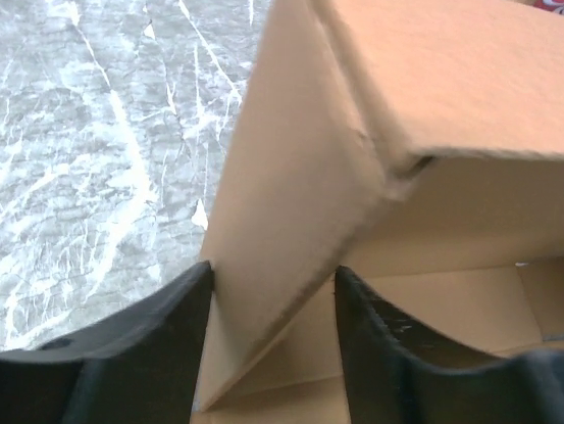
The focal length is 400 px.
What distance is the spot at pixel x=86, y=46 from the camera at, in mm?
~319 mm.
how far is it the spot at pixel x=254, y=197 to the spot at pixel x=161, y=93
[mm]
~228 mm.
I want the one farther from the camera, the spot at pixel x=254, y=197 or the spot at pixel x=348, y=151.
The spot at pixel x=254, y=197.
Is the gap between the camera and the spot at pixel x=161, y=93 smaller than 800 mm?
Yes.
